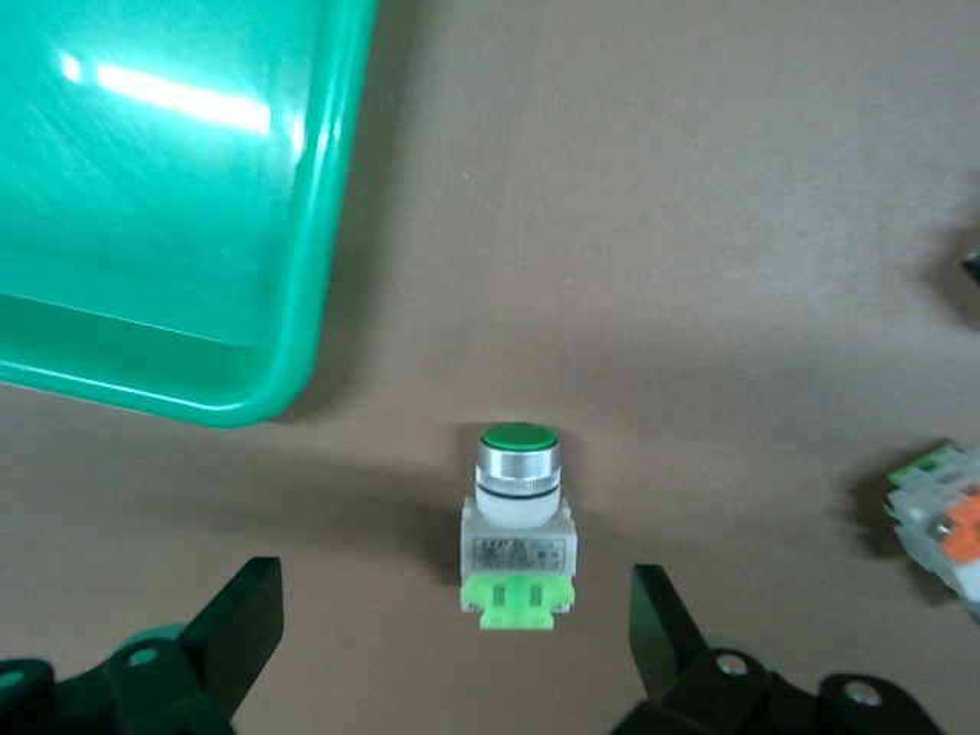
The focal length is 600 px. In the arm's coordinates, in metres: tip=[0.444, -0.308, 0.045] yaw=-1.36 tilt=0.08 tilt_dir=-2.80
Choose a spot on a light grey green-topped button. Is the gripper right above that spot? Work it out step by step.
Light grey green-topped button: at (518, 521)
Spot straight below the gripper: (460, 563)
Gap right in the picture ~ 0.018 m
Gap up in the picture ~ 0.013 m
Picture right, in the arm's axes = (cos(yaw), sin(yaw)) = (cos(-1.36), sin(-1.36)) = (0.209, -0.978)
Picture up, in the arm's axes = (-sin(yaw), cos(yaw)) = (0.978, 0.209)
Move = gap right * picture right + gap up * picture up = 0.018 * (0.209, -0.978) + 0.013 * (0.978, 0.209) = (0.016, -0.015) m
Target = tip + move = (0.444, -0.308) + (0.016, -0.015) = (0.460, -0.323) m
Length of the move = sqrt(0.016**2 + (-0.015)**2) = 0.022 m
Lined up (within 0.02 m)? 0.022 >= 0.02, so no
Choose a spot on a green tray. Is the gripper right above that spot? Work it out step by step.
Green tray: at (325, 228)
Spot straight below the gripper: (460, 563)
Gap right in the picture ~ -0.034 m
Gap up in the picture ~ 0.102 m
Picture right, in the arm's axes = (cos(yaw), sin(yaw)) = (cos(-1.36), sin(-1.36)) = (0.209, -0.978)
Picture up, in the arm's axes = (-sin(yaw), cos(yaw)) = (0.978, 0.209)
Move = gap right * picture right + gap up * picture up = -0.034 * (0.209, -0.978) + 0.102 * (0.978, 0.209) = (0.093, 0.055) m
Target = tip + move = (0.444, -0.308) + (0.093, 0.055) = (0.537, -0.253) m
Length of the move = sqrt(0.093**2 + 0.055**2) = 0.108 m
Lined up (within 0.02 m)? 0.108 >= 0.02, so no
